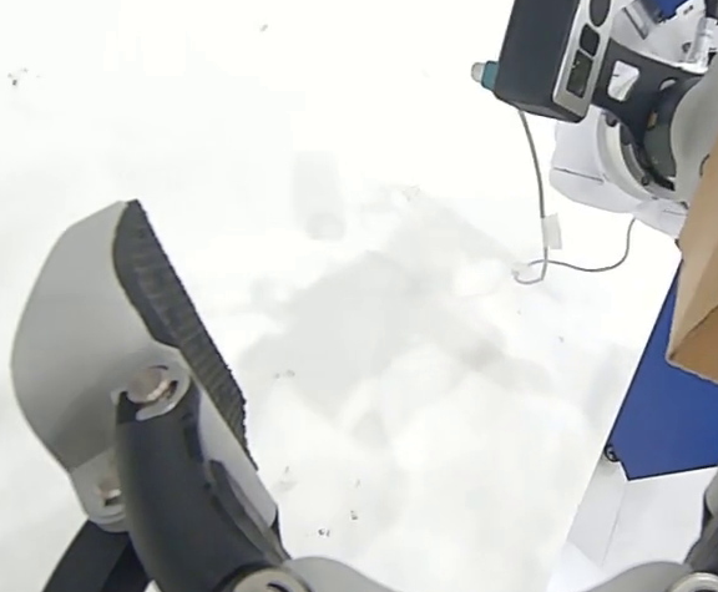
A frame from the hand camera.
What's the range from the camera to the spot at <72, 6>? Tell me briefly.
The camera is 38.1 cm from the spot at <72, 6>.
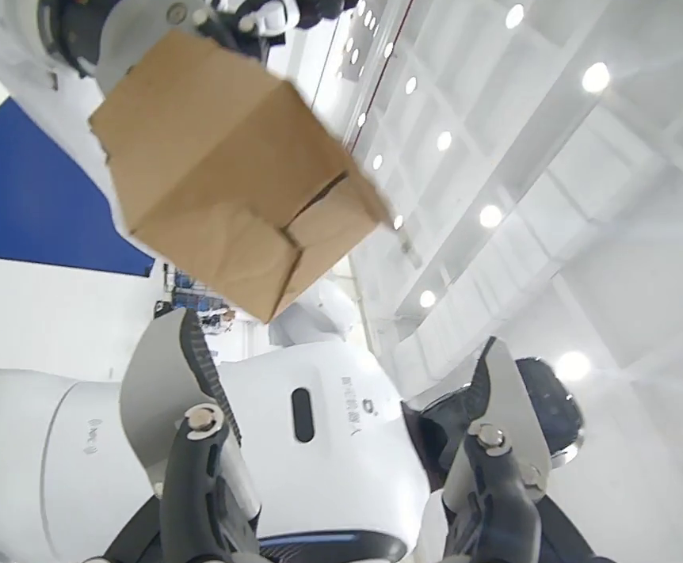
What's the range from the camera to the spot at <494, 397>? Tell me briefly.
The camera is 9.6 cm from the spot at <494, 397>.
